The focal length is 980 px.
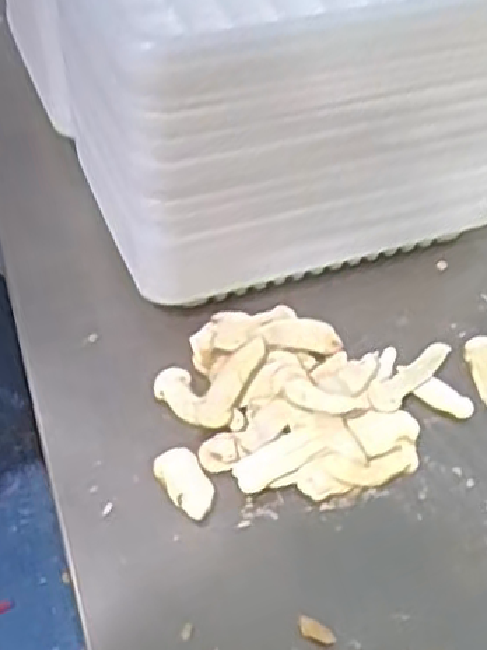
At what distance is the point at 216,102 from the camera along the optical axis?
0.47 m

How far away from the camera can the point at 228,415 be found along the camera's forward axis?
20.35 inches

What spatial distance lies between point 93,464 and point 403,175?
0.24 meters

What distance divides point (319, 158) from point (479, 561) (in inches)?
8.87

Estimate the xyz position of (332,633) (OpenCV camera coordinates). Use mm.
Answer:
(41, 143, 438)

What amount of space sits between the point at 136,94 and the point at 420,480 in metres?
0.24

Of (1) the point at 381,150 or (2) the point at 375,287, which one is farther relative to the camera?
(2) the point at 375,287

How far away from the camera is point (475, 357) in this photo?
1.830ft

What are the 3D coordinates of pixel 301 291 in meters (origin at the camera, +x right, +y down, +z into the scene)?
(0.035, -0.020, 0.595)

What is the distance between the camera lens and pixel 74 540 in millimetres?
480

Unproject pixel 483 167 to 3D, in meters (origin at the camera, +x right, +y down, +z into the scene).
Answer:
(0.141, -0.092, 0.576)

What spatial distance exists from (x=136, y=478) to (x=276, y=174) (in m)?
0.17

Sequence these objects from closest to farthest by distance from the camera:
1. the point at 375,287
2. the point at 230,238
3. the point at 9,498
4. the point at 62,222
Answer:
the point at 230,238
the point at 375,287
the point at 62,222
the point at 9,498

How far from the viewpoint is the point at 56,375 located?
0.55 m

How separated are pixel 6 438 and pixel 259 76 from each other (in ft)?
3.45

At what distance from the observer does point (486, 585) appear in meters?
0.46

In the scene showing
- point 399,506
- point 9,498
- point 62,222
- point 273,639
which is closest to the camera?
point 273,639

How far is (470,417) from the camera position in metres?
0.53

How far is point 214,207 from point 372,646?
23.8 centimetres

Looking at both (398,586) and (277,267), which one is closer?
(398,586)

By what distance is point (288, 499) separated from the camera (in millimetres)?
491

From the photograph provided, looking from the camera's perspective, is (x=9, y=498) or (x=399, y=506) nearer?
(x=399, y=506)

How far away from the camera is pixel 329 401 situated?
52.1 centimetres
